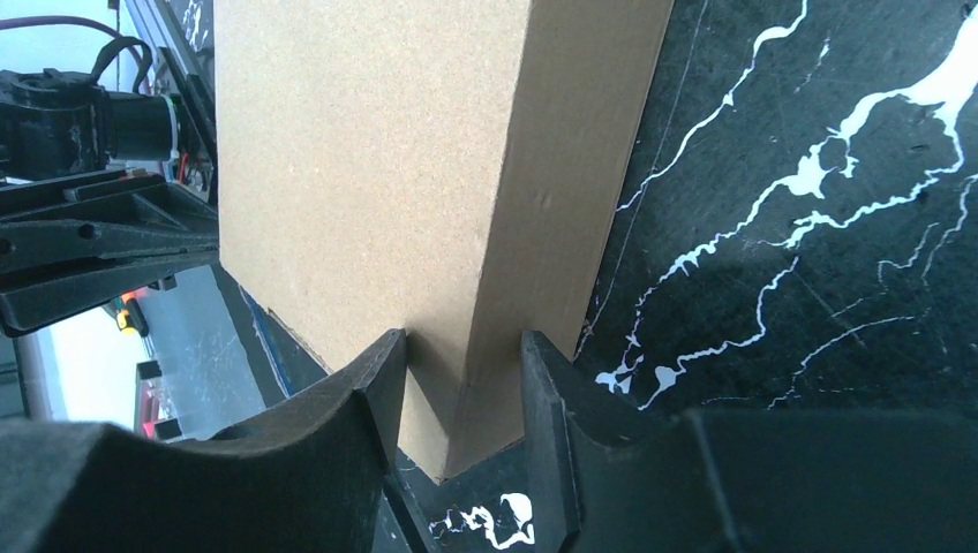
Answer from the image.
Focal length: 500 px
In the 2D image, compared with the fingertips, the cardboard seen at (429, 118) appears higher.
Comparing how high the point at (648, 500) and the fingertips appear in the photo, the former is lower.
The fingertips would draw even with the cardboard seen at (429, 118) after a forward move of 3.3 centimetres.
